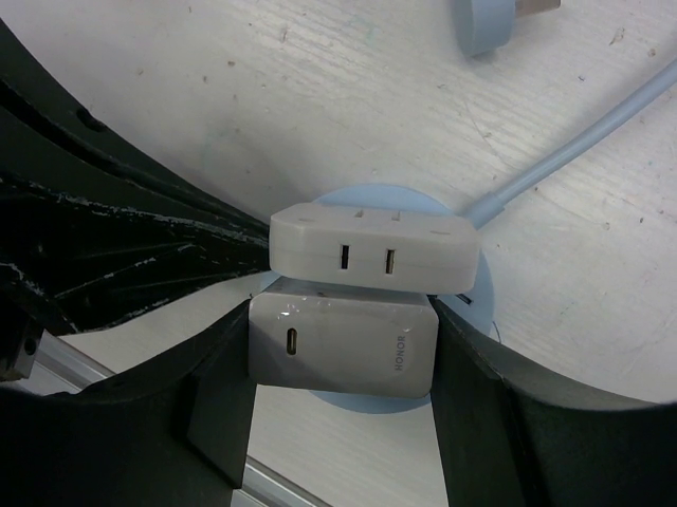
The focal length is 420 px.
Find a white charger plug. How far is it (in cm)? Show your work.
Position in the image: (321, 337)
Endpoints: (250, 328), (435, 348)
Apparent size = √((435 - 250)² + (348 - 328)²) = 186 px
Actual size ≈ 5.4 cm
Distance = focal length × actual size / apparent size = 420 × 5.4 / 186 = 12.2 cm
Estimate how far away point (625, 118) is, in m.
0.172
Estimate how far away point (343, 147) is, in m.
0.197
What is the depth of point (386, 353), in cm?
11.9
